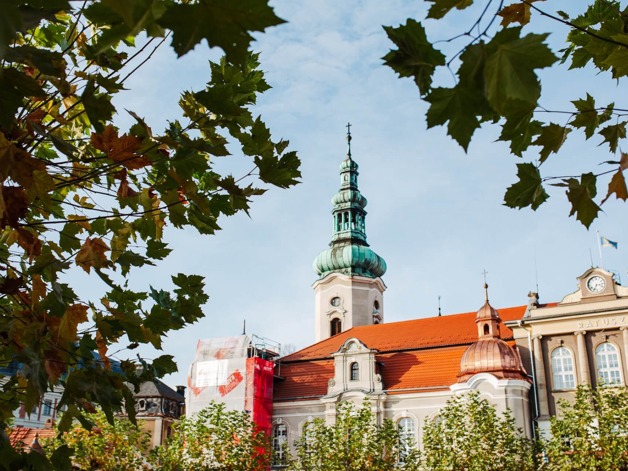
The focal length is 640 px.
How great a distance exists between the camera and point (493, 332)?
2934 cm

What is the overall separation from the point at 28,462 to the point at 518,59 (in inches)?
127

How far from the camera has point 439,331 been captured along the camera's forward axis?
34.0 metres

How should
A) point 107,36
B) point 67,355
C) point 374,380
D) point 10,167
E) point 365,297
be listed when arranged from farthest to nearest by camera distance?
point 365,297 > point 374,380 > point 67,355 > point 10,167 > point 107,36

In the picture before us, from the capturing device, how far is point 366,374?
101 ft

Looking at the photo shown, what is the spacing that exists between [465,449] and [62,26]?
1957cm

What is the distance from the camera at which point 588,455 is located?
1894 centimetres

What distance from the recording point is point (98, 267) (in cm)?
340

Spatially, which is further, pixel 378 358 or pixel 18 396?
pixel 378 358

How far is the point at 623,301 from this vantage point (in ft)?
85.1

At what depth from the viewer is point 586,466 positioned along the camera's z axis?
735 inches

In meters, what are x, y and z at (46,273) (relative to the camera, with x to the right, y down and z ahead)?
(-1.66, 0.24, 3.96)

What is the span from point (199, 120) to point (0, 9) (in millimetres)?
2238

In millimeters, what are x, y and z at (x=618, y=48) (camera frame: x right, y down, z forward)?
(1754, -1075, 3657)

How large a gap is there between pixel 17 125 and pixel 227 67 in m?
1.21

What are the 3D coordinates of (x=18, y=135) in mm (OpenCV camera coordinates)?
(-1503, -511, 3248)

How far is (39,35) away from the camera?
4.32m

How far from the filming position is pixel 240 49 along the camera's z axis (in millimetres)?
1649

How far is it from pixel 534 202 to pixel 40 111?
8.56ft

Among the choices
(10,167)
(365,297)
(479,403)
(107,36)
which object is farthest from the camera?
(365,297)

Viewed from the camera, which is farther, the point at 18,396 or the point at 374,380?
the point at 374,380

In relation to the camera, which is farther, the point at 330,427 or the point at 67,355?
the point at 330,427

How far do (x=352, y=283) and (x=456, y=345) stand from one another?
1110 cm
